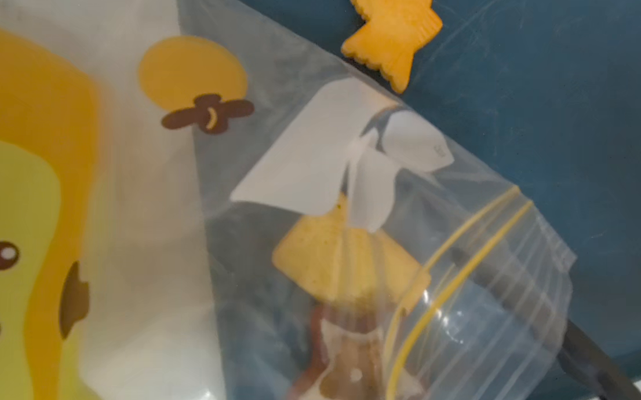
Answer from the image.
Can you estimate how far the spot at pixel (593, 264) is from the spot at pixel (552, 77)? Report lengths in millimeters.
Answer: 92 mm
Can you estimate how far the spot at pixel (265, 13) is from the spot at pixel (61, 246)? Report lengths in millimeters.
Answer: 98 mm
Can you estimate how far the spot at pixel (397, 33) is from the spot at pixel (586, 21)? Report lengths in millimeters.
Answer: 116 mm
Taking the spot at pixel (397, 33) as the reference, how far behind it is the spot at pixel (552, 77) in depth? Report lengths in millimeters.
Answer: 27 mm
